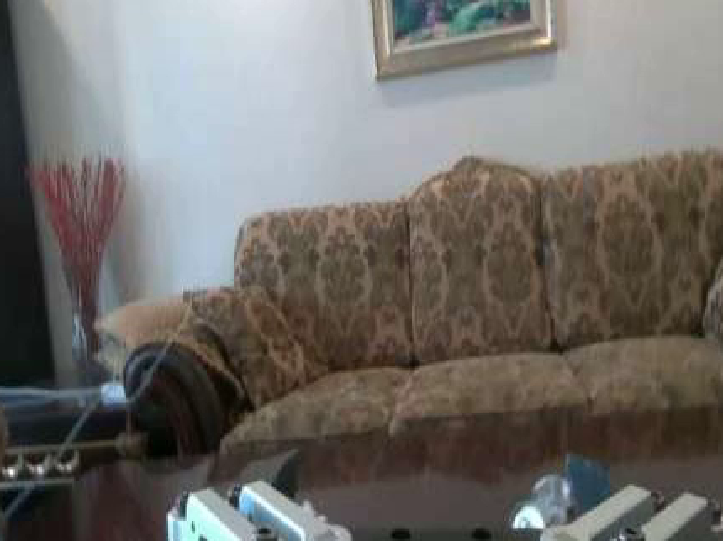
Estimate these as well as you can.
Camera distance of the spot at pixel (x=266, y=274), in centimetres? 228.0 cm
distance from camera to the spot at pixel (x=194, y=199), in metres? 2.690 m
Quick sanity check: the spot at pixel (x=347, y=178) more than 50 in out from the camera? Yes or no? Yes
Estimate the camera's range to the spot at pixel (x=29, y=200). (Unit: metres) 2.822 m
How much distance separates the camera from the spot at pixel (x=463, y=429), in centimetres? 109.9 cm
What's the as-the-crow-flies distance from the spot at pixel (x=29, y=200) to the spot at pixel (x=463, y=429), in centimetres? 258.2 cm
